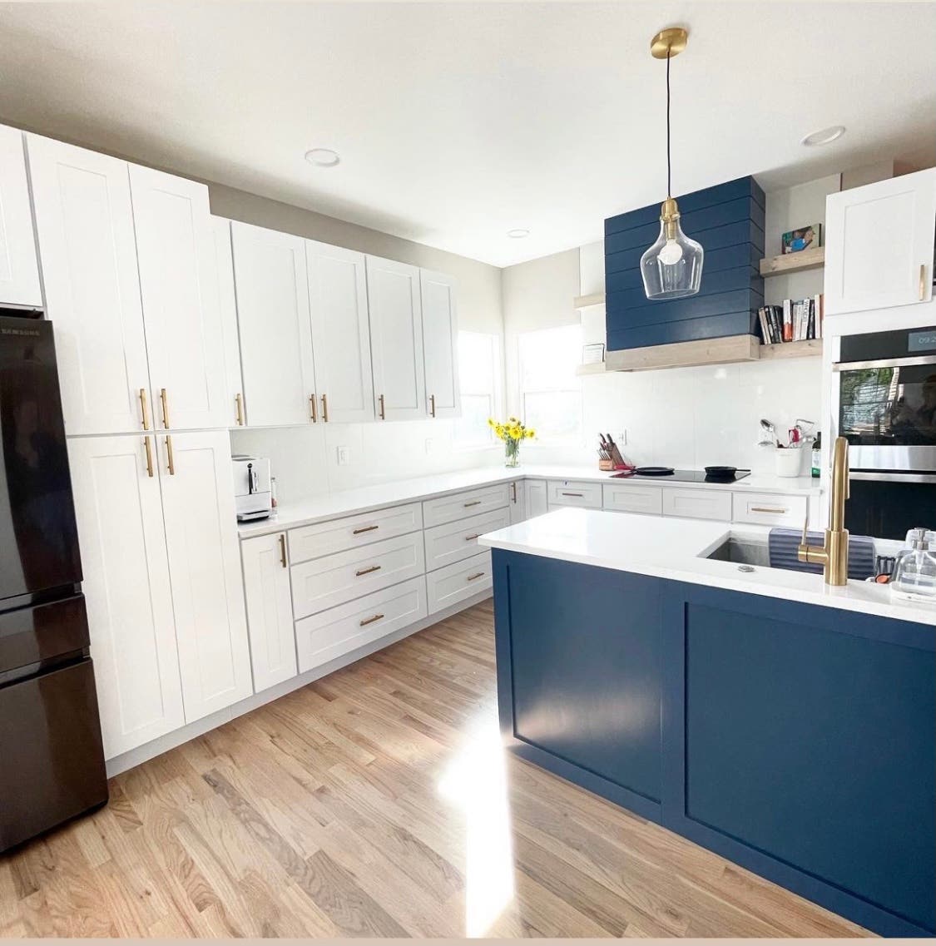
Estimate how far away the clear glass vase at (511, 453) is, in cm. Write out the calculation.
Opposite edges: (511, 439), (511, 468)
True size: about 25.0 cm
Size in pixels = 468 - 439 = 29 px
Focal length: about 510 px
Depth = focal length * true size / size in pixels = 510 * 25.0 / 29 = 439.7 cm
